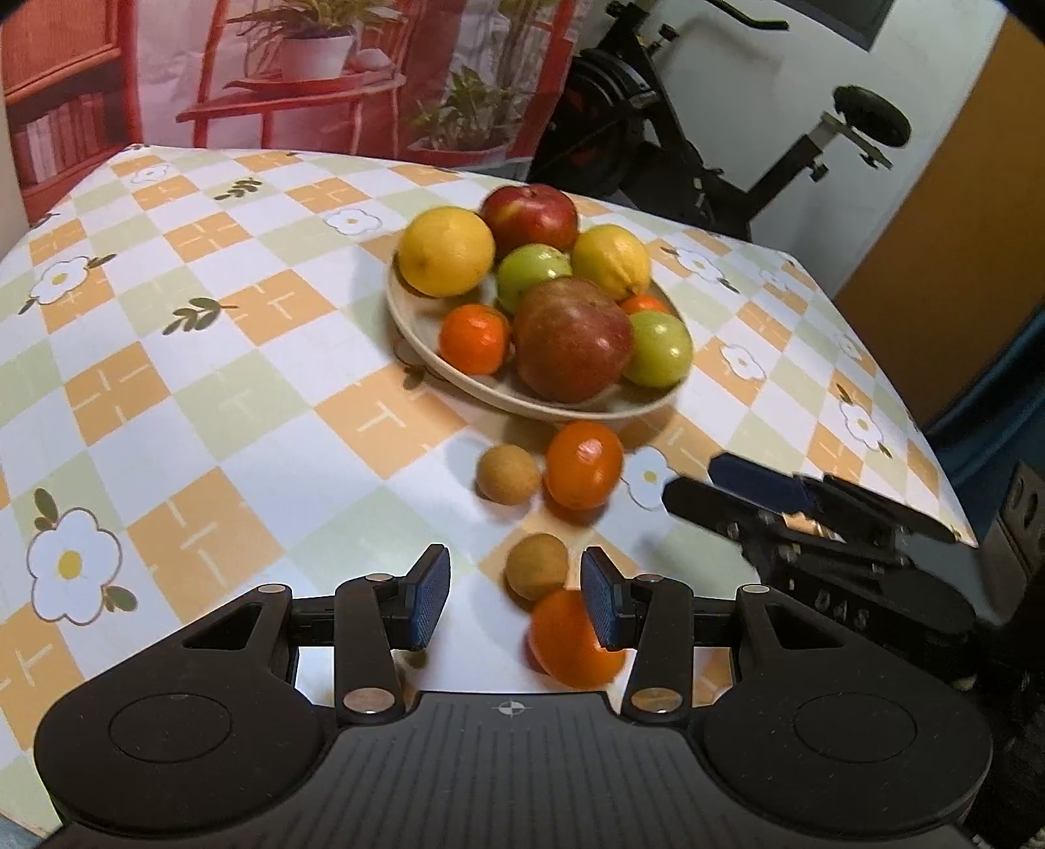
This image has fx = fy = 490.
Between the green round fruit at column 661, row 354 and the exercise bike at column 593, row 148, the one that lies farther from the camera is the exercise bike.
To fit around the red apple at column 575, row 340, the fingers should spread 0.06 m.
